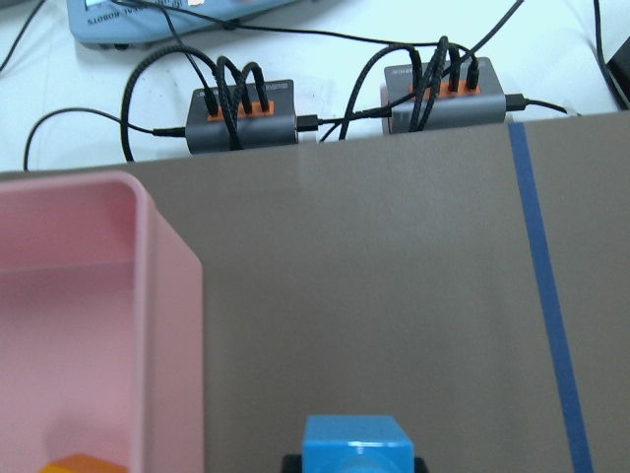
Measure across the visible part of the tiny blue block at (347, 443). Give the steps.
True size ≈ 3.3 cm
Edge pixels: (302, 443), (412, 443)
Size in pixels = 412 − 302 = 110 px
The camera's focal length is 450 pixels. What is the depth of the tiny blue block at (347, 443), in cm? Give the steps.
Depth = focal length × true size ÷ size in pixels = 450 × 3.3 ÷ 110 = 13.5 cm
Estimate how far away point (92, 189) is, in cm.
19.2
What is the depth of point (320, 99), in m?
0.427
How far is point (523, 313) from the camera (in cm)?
25.8
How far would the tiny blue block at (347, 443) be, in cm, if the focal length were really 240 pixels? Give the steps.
Depth = focal length × true size ÷ size in pixels = 240 × 3.3 ÷ 110 = 7.2 cm
